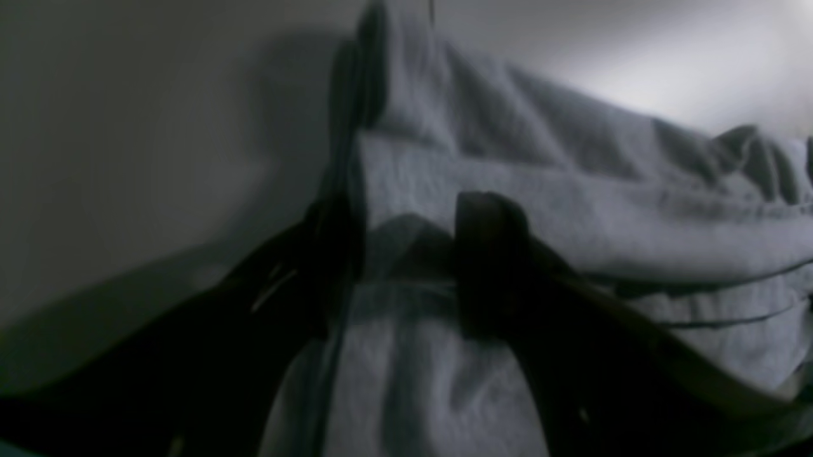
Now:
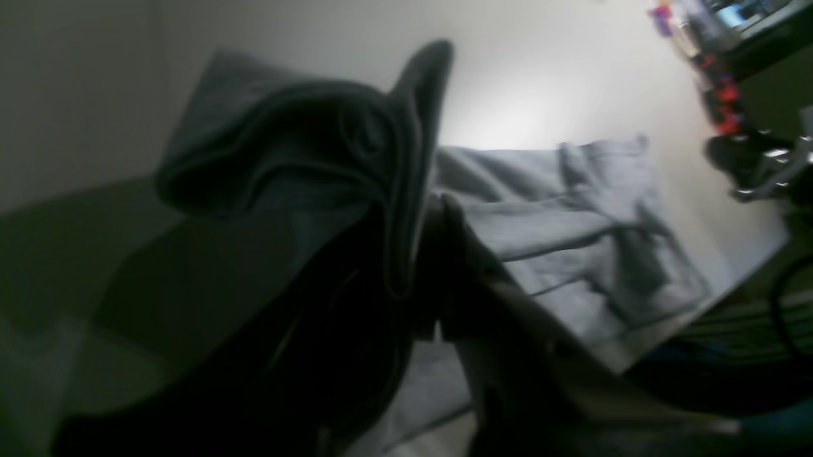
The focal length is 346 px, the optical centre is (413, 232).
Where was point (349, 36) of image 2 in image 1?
out of view
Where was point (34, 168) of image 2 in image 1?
[276, 45]
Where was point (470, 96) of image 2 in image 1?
[722, 41]
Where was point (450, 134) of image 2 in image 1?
[697, 89]
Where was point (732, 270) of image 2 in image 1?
out of view
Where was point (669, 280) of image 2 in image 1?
out of view
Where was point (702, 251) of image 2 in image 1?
out of view
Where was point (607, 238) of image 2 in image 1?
out of view
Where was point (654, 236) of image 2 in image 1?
out of view
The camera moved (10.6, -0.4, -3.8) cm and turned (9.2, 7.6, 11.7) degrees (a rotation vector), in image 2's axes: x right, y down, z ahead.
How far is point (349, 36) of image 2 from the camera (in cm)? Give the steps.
In image 1: out of view, so can't triangulate
Depth by eye ≈ 28.0 cm
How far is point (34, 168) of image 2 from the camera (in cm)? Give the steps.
In image 1: (276, 45)
Lens distortion: too large to triangulate
Depth by eye ≈ 16.2 cm
